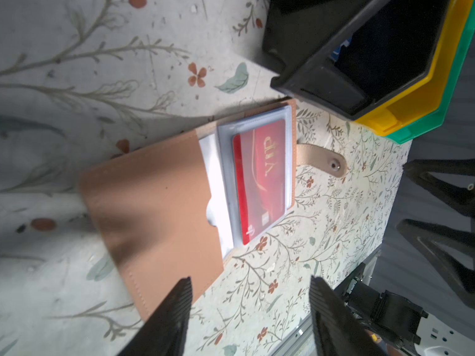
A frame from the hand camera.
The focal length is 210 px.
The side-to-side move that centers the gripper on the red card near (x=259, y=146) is 0.7 cm to the right.
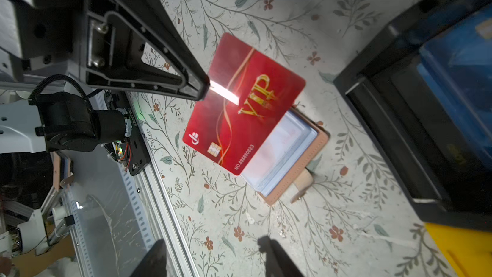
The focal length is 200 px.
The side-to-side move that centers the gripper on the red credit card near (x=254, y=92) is 2.1 cm to the right.
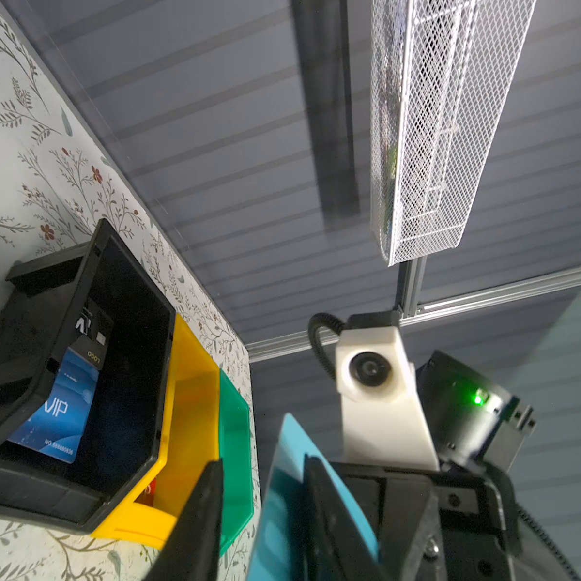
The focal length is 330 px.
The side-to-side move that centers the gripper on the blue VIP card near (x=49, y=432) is 14.9 cm to the left.
